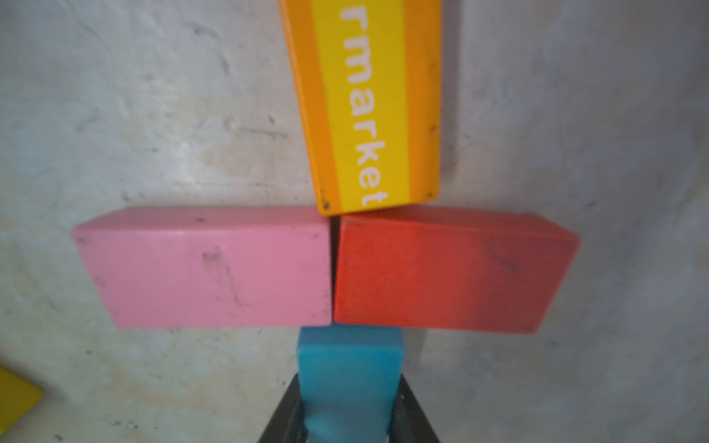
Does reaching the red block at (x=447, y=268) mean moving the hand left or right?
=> The answer is right.
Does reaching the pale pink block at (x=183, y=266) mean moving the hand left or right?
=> The answer is left.
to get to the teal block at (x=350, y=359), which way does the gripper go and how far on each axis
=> Head 0 mm to the left, 27 mm up and 15 mm back.
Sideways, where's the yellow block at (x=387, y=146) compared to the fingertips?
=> Looks like 8 mm to the right.
